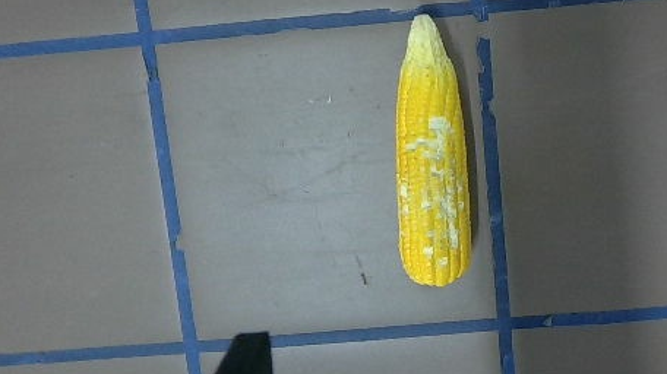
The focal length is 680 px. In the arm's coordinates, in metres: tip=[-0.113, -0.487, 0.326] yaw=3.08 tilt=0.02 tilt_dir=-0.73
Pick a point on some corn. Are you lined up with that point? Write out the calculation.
Corn: at (432, 136)
Where the gripper would land: (451, 149)
Gap right in the picture ≈ -0.013 m
Gap up in the picture ≈ 0.009 m
Picture right, in the arm's axes = (cos(yaw), sin(yaw)) = (cos(3.08), sin(3.08)) = (-0.998, 0.062)
Picture up, in the arm's axes = (-sin(yaw), cos(yaw)) = (-0.062, -0.998)
Move = gap right × picture right + gap up × picture up = -0.013 × (-0.998, 0.062) + 0.009 × (-0.062, -0.998) = (0.012, -0.010) m
Goal = tip + move = (-0.113, -0.487) + (0.012, -0.010) = (-0.101, -0.497) m
Length of the move = √(0.012² + (-0.010)²) = 0.016 m
Lined up (within 0.02 m)? 0.016 < 0.02, so yes
